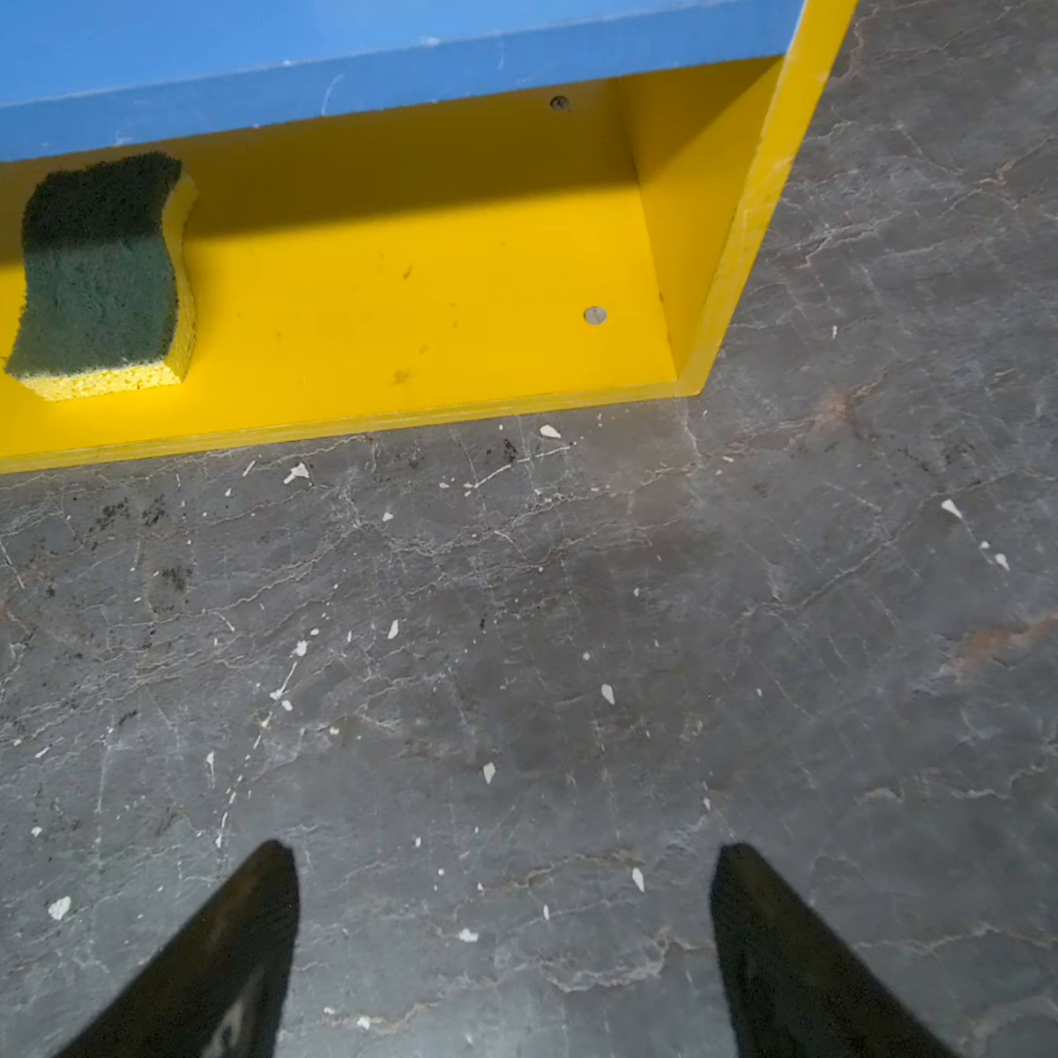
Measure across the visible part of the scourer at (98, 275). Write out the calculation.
Real size ~ 7.2 cm
Edge pixels: (26, 275), (185, 277)
Apparent size = sqrt((185 - 26)**2 + (277 - 275)**2) = 159 px
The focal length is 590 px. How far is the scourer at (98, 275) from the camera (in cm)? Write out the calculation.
Depth = focal length * real size / apparent size = 590 * 7.2 / 159 = 26.7 cm
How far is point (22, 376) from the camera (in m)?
0.250
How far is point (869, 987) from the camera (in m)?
0.063
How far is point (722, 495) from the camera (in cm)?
24.3
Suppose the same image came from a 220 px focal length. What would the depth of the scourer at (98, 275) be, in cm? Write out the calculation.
Depth = focal length * real size / apparent size = 220 * 7.2 / 159 = 10.0 cm
